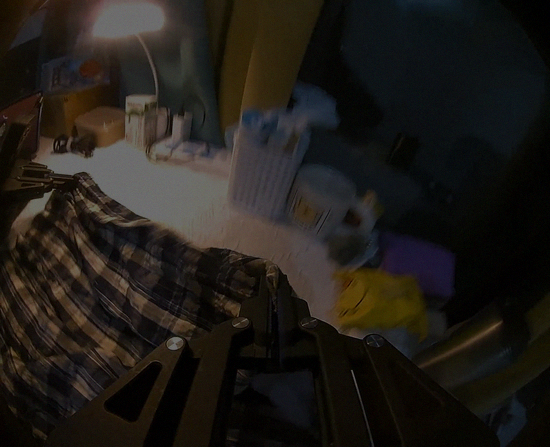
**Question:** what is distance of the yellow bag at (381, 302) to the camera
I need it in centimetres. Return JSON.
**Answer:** {"answer_cm": 20.0}

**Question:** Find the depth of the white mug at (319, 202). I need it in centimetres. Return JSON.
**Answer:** {"answer_cm": 29.4}

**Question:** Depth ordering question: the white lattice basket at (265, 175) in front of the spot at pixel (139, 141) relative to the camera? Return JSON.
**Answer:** {"answer": true}

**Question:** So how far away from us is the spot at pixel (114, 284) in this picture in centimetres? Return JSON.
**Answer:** {"answer_cm": 17.1}

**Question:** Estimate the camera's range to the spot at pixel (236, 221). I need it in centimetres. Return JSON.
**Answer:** {"answer_cm": 31.6}

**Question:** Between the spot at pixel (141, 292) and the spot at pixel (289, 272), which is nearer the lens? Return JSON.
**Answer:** {"answer": "spot at pixel (141, 292)"}

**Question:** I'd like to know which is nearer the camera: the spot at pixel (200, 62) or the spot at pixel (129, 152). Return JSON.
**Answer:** {"answer": "spot at pixel (200, 62)"}

